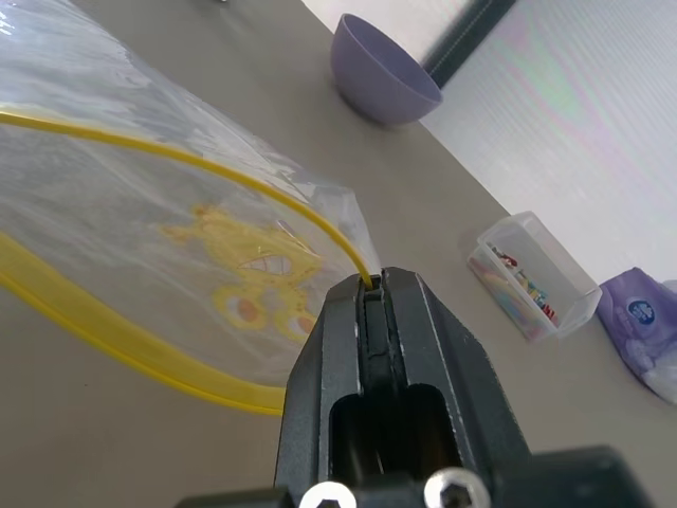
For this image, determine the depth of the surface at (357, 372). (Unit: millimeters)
about 64mm

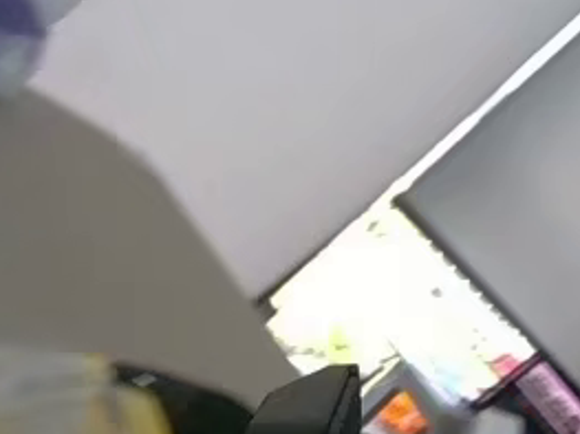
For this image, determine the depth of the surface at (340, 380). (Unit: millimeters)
about 95mm

